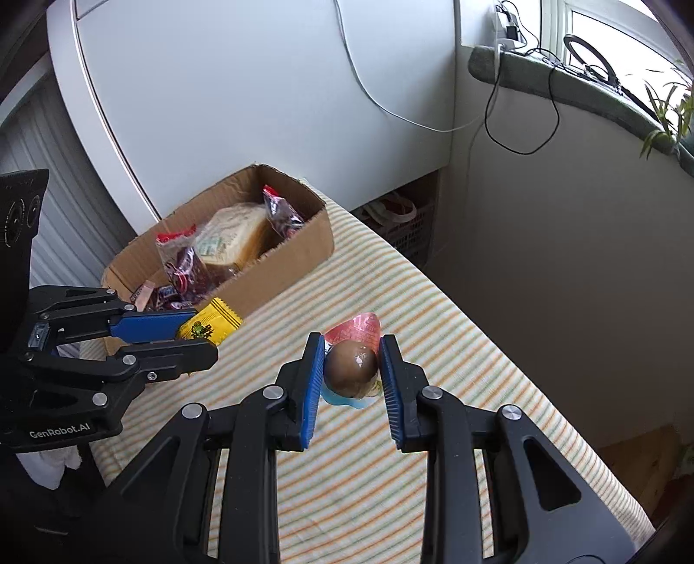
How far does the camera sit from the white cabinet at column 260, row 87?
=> 27.6cm
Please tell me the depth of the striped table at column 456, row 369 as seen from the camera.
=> 19.1cm
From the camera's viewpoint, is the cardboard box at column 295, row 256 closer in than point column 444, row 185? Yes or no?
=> Yes
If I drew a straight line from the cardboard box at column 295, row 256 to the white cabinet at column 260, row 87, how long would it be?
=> 24.5cm
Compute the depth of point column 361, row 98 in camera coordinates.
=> 36.6cm
